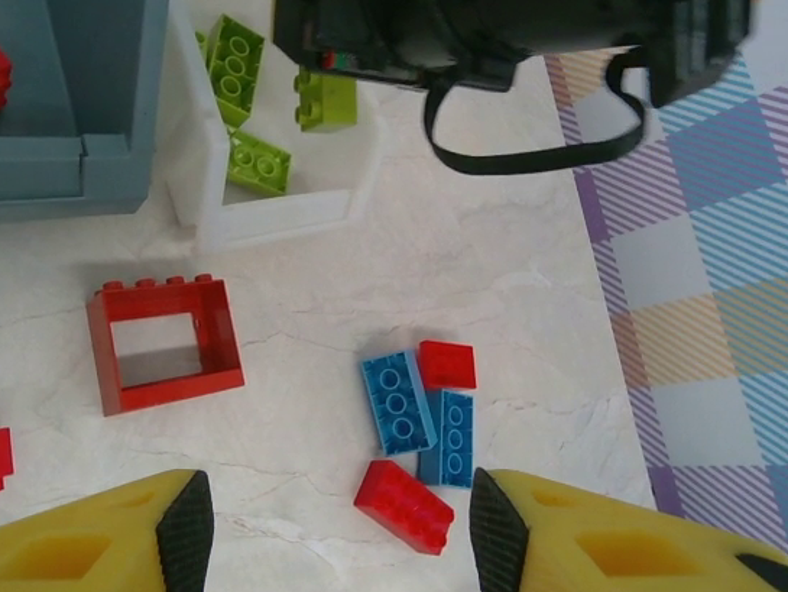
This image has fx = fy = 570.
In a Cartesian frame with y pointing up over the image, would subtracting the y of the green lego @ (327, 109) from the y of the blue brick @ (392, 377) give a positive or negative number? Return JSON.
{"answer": "negative"}

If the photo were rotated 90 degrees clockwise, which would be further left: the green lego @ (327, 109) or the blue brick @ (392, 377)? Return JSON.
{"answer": "the blue brick"}

